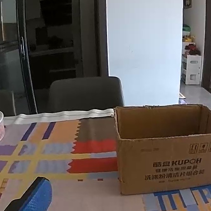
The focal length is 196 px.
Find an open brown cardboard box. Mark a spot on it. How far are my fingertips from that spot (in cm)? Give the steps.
Where the fingertips would meet: pixel (131, 174), depth: about 13.1 cm
Open brown cardboard box: pixel (168, 151), depth: about 36.7 cm
Ahead = object depth - fingertip depth = 36.7 - 13.1 = 23.6 cm
Right of the fingertips: about 6.9 cm
Down from the fingertips: about 2.0 cm
Distance = sqrt(ahead^2 + right^2 + down^2) = sqrt(23.6^2 + 6.9^2 + 2.0^2) = 24.7 cm
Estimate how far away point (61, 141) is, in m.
0.622
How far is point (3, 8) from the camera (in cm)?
126.3
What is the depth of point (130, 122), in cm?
49.3
